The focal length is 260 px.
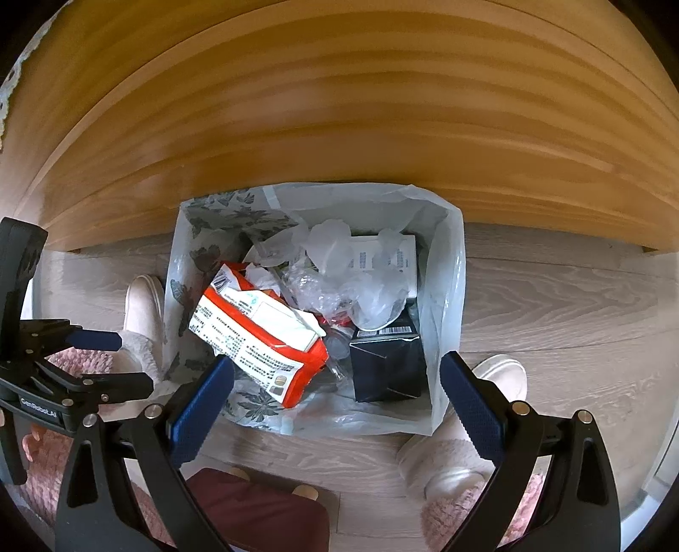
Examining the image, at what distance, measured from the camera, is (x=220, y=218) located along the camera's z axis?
24.2 centimetres

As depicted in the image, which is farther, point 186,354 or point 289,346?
point 186,354

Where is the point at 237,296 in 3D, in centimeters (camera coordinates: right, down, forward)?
(-8.9, 1.4, 22.2)

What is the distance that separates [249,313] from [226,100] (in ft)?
0.541

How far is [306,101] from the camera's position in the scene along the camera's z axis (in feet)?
0.341

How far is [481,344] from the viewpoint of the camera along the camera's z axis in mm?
342

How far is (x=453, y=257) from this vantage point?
16.5cm

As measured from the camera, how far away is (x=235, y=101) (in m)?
0.098

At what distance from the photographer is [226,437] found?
402 mm

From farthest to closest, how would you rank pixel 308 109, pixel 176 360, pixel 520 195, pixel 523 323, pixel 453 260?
pixel 523 323 > pixel 176 360 > pixel 520 195 > pixel 453 260 > pixel 308 109

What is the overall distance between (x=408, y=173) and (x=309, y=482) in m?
0.492

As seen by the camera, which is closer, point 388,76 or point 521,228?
point 388,76

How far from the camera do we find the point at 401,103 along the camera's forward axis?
102 millimetres

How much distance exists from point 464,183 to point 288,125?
0.467ft

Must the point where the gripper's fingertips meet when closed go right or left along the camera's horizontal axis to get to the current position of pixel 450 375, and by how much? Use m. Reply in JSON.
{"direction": "right", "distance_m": 0.047}

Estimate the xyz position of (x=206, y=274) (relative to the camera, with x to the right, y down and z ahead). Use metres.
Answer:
(-0.142, -0.007, 0.259)

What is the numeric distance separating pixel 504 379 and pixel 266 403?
11.92 inches

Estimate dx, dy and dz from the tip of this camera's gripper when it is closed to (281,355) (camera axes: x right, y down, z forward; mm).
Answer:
(-45, 21, 64)

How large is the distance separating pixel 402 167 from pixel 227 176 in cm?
13.5

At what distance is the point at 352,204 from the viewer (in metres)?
0.207

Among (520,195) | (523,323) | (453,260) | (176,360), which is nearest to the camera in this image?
(453,260)

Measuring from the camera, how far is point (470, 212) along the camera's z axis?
0.249 meters

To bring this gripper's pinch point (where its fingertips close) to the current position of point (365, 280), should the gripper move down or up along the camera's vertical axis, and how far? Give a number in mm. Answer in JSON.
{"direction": "up", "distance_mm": 37}

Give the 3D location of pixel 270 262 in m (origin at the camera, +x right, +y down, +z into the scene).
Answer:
(-0.074, -0.021, 0.280)

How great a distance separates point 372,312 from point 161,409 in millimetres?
193

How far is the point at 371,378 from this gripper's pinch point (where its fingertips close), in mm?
104
